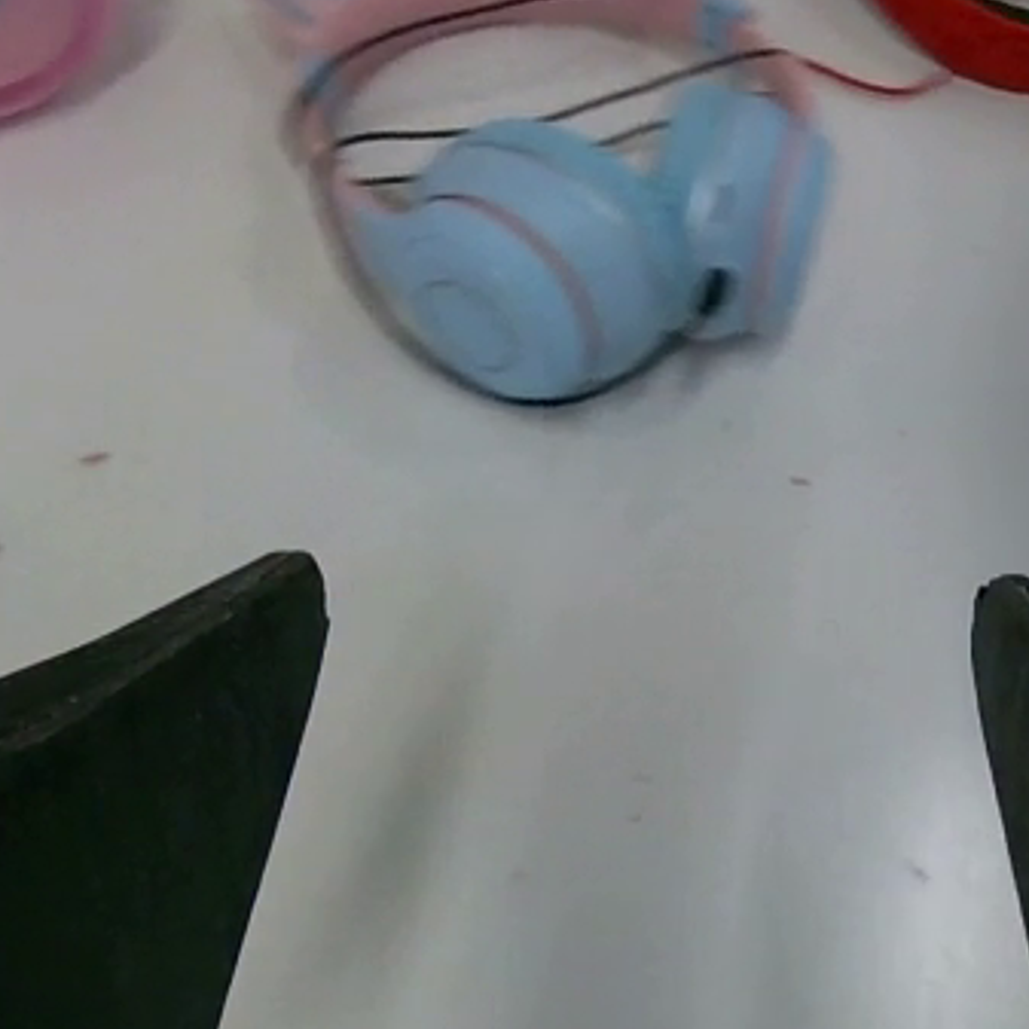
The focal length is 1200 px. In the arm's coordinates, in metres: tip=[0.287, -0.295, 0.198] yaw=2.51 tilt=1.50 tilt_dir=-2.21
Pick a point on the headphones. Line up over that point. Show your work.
Headphones: at (545, 267)
Going straight down, the gripper lands at: (520, 951)
Gap right in the image ≈ -0.014 m (measured parallel to the ground, though from here the point appears right of the landing spot)
Gap up in the image ≈ 0.160 m
Image right, in the arm's axes = (cos(yaw), sin(yaw)) = (cos(2.51), sin(2.51)) = (-0.807, 0.590)
Image up, in the arm's axes = (-sin(yaw), cos(yaw)) = (-0.590, -0.807)
Move = gap right × image right + gap up × image up = -0.014 × (-0.807, 0.590) + 0.160 × (-0.590, -0.807) = (-0.083, -0.137) m
Target = tip + move = (0.287, -0.295) + (-0.083, -0.137) = (0.204, -0.432) m
Distance to move = √((-0.083)² + (-0.137)²) = 0.160 m
Lined up already (within 0.02 m)? 0.160 ≥ 0.02, so no
